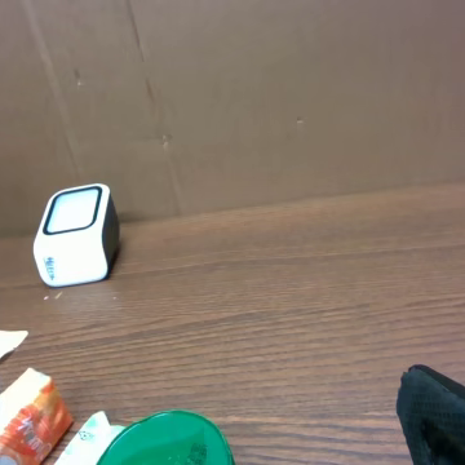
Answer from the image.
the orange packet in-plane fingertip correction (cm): left: 11.7; down: 16.7
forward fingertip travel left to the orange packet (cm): 13.7
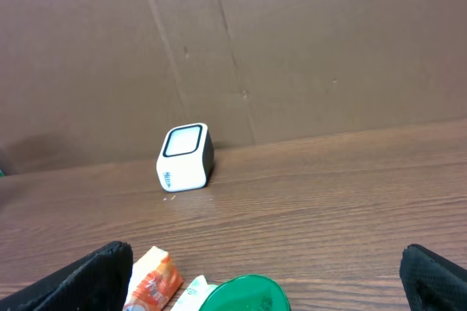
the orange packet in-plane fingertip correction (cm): left: 11.7; down: 16.7
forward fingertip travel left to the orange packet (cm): 13.7
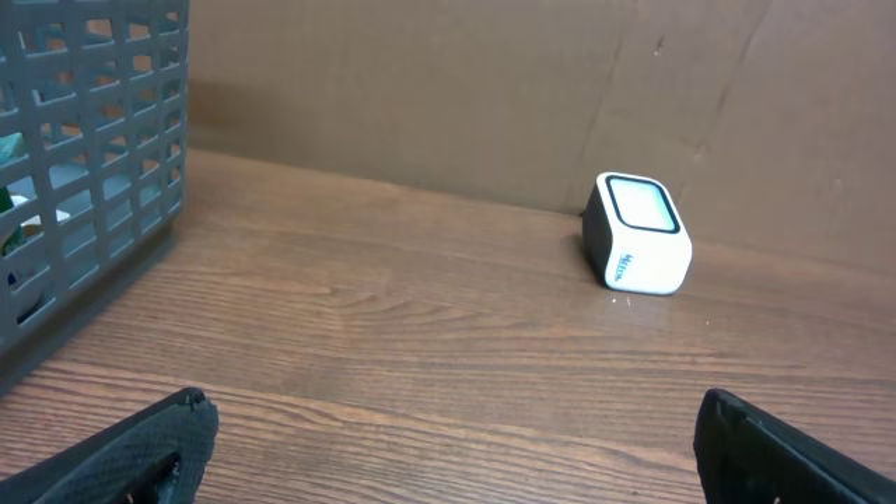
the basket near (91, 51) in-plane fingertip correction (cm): left: 20.2; up: 6.3
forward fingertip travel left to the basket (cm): 20.9
